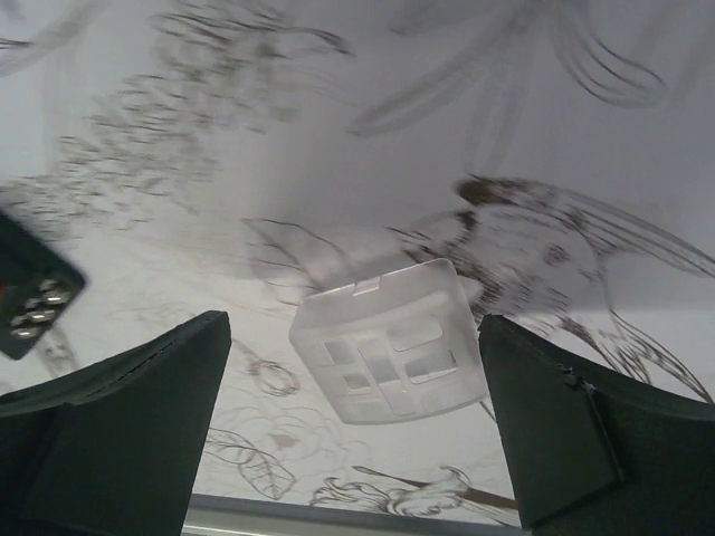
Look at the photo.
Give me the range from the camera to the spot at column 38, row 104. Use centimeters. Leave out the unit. 13.9
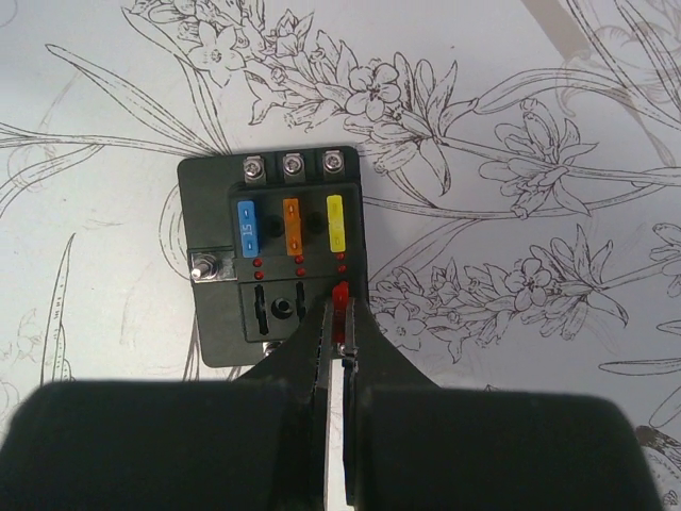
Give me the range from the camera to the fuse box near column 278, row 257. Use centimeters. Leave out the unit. 15.7
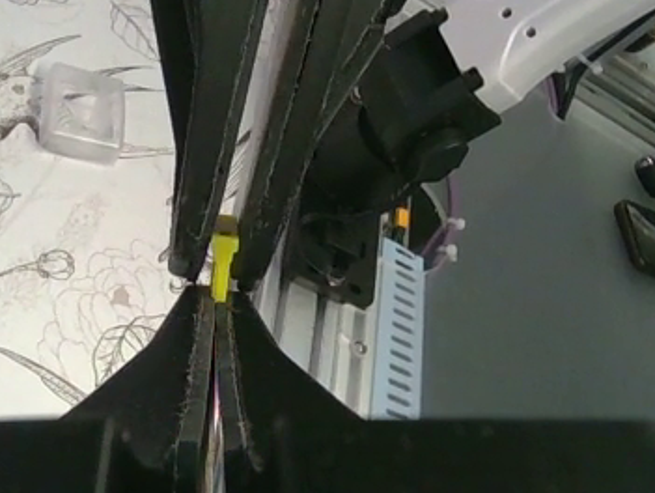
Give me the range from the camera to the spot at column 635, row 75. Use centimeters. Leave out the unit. 95.7
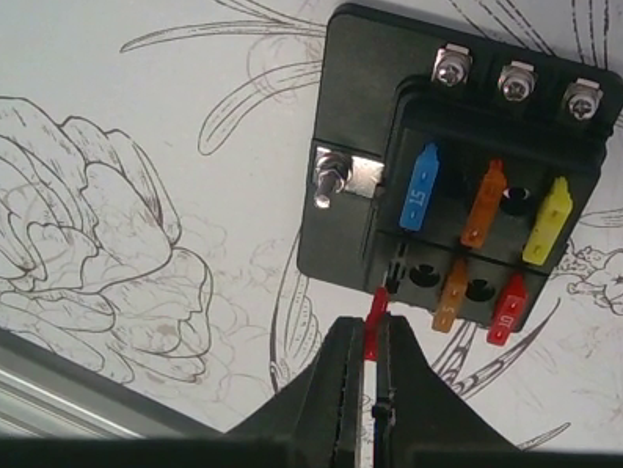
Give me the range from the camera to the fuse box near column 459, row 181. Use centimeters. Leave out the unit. 13.9
